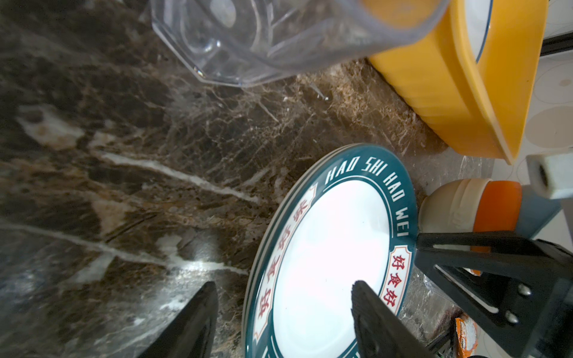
(1) Which direction of camera yaw, left or right, would bring the marble at (x=152, y=166) closer to the middle of the image?
Solution: Left.
(2) Suppose the planner flips the frame vertically. Which side, right or left, holds the marble at (x=152, y=166)?
Solution: Left.
